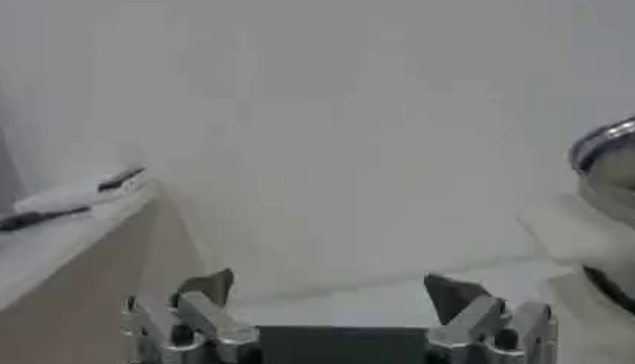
more remote of the spot at column 505, row 15 and the spot at column 109, row 294 = The spot at column 109, row 294.
the spot at column 608, row 319 depth estimate = 30.7 centimeters.
range to the spot at column 154, row 124 = 70.0 centimeters.
true distance the spot at column 345, row 254 to the spot at column 608, row 319 = 42.3 centimeters.
real distance the spot at column 154, row 124 to the spot at column 363, row 124 = 29.7 centimeters.
range the spot at column 196, row 173 to the spot at column 109, row 294 = 24.2 centimeters.
sensor-to-spot at column 363, row 124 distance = 66.8 centimeters.
the spot at column 196, row 173 depth (from camera) = 70.8 centimeters.
